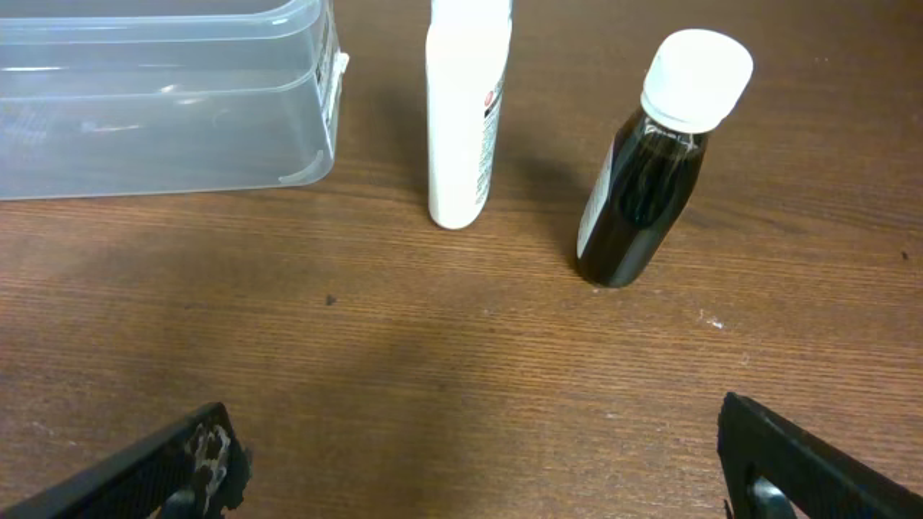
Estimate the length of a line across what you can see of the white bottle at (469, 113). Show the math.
Physical span: about 2.9 cm
Edge pixels: (426, 112), (498, 115)
Span in the image = sqrt((498 - 426)^2 + (115 - 112)^2) = 72 px
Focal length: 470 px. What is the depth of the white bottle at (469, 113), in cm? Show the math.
Depth = focal length * physical span / span in the image = 470 * 2.9 / 72 = 18.9 cm
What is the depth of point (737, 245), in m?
0.25
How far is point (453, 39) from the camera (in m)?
0.17
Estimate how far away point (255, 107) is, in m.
0.22
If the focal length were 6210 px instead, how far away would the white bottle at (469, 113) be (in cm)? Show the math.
Depth = focal length * physical span / span in the image = 6210 * 2.9 / 72 = 250.1 cm
